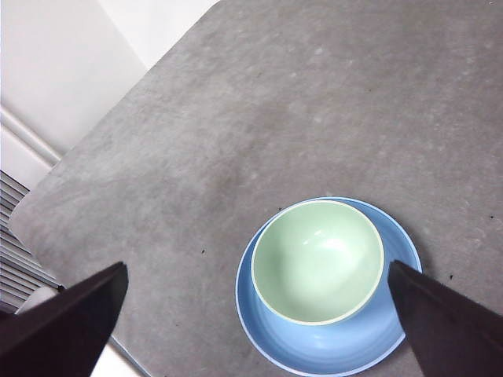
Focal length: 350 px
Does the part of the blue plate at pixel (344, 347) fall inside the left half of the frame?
no
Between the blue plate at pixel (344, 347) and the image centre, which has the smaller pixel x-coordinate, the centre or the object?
the centre
